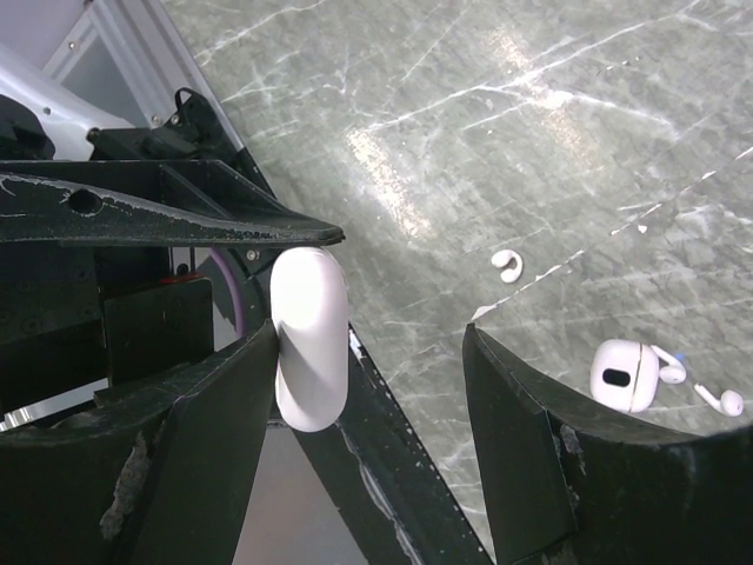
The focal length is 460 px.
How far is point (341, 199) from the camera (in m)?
0.445
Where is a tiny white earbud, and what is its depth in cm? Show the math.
Pixel: (502, 258)
Edges: (501, 251), (517, 278)
Size in the image = √((517 − 501)² + (278 − 251)²) = 31 px
Real size ≈ 2.6 cm
Distance = focal length × real size / size in the image = 460 × 2.6 / 31 = 38.6 cm
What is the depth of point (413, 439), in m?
0.433
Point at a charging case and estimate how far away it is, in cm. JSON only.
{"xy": [626, 365], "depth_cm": 34.1}
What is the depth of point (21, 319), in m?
0.160
